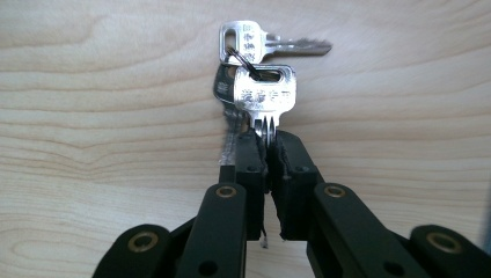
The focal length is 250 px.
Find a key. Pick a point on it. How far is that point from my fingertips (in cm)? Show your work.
Where the fingertips would meet: at (265, 153), depth ~ 11.2 cm
Key: at (258, 43), depth ~ 9.2 cm
Ahead = object depth - fingertip depth = 9.2 - 11.2 = -2.0 cm
Right of the fingertips ~ -0.4 cm
Down from the fingertips ~ -4.1 cm
Distance = sqrt(ahead**2 + right**2 + down**2) = sqrt((-2.0)**2 + (-0.4)**2 + (-4.1)**2) = 4.6 cm
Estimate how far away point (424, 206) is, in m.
0.12
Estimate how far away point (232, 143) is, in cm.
12.0
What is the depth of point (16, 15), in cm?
12.3
